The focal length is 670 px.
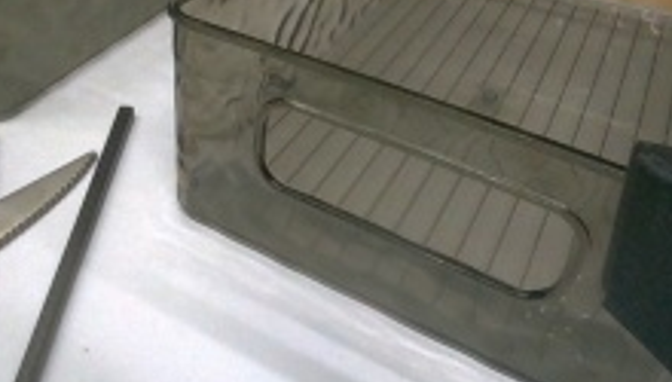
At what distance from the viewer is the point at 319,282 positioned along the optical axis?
0.700ft

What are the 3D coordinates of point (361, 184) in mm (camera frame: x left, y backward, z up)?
(-8, -245, 3)

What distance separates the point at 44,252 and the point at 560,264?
0.543ft

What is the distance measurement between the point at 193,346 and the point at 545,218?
128 millimetres

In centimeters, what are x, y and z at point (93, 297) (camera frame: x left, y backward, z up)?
(7.3, -19.5, -3.3)

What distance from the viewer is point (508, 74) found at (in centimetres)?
31.6

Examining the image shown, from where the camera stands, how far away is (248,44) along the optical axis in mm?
168

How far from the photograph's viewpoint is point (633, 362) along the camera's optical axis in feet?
0.582

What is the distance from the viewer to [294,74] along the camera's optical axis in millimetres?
167

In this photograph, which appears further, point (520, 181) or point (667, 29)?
point (667, 29)

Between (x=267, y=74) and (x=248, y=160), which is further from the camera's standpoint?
(x=248, y=160)

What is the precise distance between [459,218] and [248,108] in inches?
3.63

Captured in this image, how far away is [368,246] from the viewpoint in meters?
0.193

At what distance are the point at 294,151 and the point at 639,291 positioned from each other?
0.560 feet

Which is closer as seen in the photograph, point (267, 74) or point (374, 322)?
point (267, 74)

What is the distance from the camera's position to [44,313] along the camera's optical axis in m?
0.185

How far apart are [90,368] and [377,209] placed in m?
0.108

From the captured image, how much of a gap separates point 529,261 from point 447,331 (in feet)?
0.152

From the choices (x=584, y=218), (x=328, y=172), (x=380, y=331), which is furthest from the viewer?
(x=328, y=172)

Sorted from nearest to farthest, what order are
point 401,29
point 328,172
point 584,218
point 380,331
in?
point 584,218
point 380,331
point 328,172
point 401,29

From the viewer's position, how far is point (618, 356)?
0.178m

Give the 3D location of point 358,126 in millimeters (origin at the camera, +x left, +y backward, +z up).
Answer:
(-5, -169, 16)

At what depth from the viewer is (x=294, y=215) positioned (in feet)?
0.653
